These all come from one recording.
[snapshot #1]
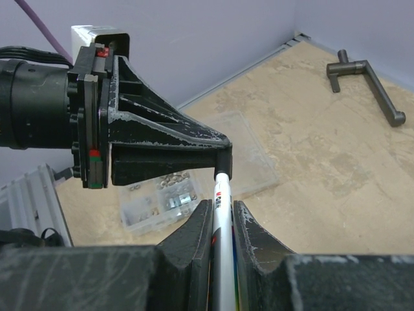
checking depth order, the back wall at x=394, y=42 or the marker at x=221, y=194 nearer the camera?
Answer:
marker
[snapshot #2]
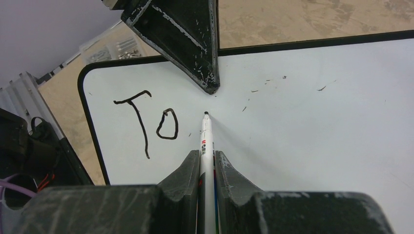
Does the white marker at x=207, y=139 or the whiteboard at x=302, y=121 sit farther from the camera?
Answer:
whiteboard
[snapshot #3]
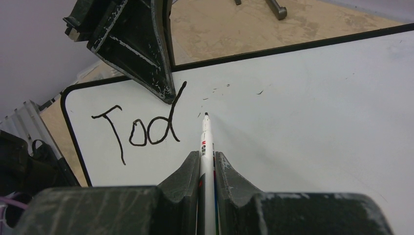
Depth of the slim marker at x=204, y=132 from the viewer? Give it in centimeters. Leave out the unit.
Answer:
16.1
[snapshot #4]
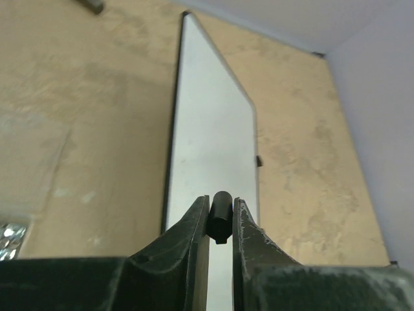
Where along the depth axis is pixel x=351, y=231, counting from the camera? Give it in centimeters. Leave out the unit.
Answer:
71.0
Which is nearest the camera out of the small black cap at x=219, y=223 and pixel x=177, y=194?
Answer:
small black cap at x=219, y=223
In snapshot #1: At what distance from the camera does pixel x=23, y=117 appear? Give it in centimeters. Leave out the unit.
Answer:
17.5
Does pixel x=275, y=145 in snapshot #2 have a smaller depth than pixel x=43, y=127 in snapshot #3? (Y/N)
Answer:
Y
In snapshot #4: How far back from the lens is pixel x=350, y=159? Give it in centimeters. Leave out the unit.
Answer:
82.6
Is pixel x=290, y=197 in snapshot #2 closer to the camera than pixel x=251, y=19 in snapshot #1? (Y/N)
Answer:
Y
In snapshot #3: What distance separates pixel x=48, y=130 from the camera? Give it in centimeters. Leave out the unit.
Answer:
53.8
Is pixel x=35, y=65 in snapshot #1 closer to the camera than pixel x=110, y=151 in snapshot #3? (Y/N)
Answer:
Y
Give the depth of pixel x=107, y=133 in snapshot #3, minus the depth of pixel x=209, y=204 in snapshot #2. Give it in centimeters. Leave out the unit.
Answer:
12.5
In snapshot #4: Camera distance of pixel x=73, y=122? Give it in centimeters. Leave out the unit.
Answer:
45.8
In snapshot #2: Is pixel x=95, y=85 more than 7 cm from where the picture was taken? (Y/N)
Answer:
Y
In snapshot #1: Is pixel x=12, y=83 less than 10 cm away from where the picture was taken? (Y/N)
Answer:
N
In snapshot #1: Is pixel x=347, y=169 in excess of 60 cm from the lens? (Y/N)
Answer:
N
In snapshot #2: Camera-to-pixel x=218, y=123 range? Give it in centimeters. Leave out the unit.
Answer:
18.4
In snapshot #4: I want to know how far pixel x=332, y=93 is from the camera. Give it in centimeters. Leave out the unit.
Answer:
90.5
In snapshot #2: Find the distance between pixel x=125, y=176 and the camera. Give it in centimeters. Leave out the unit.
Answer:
20.4
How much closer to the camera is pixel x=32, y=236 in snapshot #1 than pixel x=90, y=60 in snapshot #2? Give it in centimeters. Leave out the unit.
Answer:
12.8
